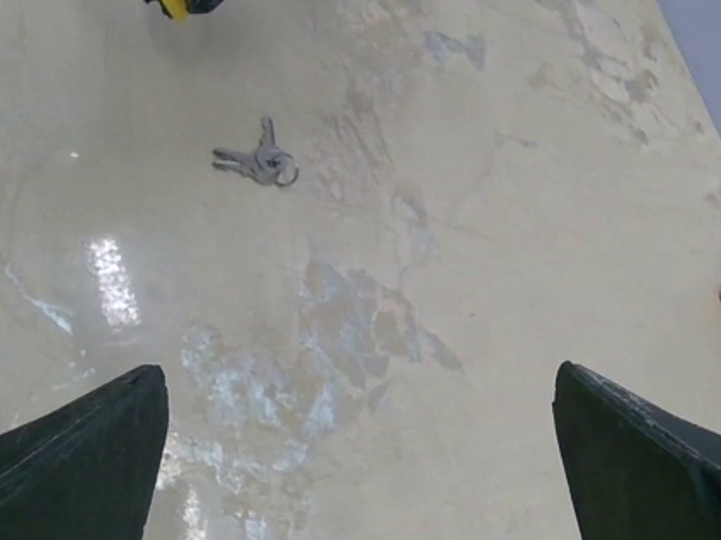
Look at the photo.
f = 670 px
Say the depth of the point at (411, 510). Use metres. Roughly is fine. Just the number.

0.38

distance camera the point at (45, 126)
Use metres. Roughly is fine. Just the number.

0.37

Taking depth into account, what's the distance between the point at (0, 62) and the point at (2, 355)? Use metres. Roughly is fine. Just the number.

0.16

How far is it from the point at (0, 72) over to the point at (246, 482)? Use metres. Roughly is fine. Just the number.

0.26

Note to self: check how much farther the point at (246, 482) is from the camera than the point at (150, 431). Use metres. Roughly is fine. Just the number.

0.21

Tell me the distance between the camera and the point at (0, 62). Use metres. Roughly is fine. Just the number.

0.37

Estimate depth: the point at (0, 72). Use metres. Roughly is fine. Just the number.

0.37

